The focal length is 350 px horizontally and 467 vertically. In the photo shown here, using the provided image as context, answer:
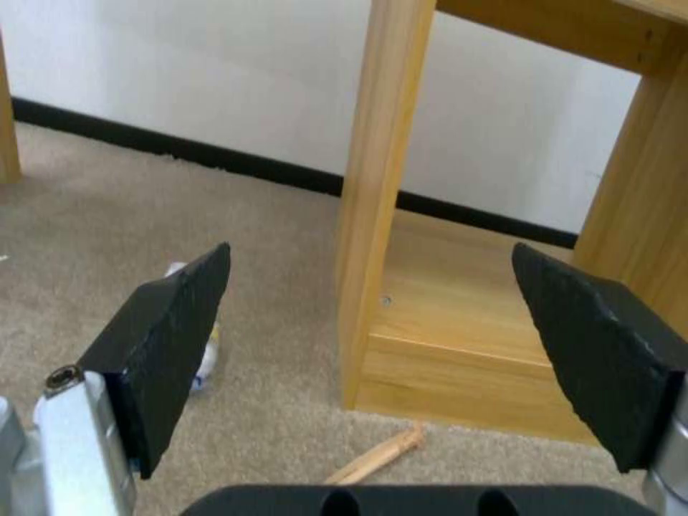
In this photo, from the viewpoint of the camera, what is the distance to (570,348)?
0.320 ft

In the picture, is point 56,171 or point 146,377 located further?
point 56,171

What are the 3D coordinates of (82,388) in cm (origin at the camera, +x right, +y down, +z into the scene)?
(-5.1, 1.9, 6.7)

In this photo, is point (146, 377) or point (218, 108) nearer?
point (146, 377)

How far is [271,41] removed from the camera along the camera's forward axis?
37.56 inches

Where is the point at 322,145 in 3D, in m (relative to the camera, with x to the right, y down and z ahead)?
(-0.064, -0.250, 1.052)

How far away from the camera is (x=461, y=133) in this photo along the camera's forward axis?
0.995 metres

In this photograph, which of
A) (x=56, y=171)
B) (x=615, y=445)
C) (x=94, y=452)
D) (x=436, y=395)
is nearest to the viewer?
(x=94, y=452)

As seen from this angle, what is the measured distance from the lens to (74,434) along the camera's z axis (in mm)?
61

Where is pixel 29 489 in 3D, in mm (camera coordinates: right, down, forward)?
(-60, 33, 66)

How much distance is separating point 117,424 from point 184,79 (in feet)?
3.491

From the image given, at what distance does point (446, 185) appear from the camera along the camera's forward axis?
1.043 metres

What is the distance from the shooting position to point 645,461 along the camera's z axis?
0.258 feet

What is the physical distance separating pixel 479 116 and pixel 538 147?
0.202 m

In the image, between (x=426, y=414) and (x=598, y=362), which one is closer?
(x=598, y=362)

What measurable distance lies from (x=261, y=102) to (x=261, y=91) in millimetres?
22

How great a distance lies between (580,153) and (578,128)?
0.189 ft

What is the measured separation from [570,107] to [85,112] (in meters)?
1.384

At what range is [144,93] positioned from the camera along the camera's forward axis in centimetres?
98.0

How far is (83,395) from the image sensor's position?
0.066m

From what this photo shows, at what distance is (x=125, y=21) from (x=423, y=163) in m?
0.862

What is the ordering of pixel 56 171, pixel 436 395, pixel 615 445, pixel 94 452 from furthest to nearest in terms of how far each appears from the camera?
1. pixel 56 171
2. pixel 436 395
3. pixel 615 445
4. pixel 94 452

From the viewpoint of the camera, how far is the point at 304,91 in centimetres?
100.1
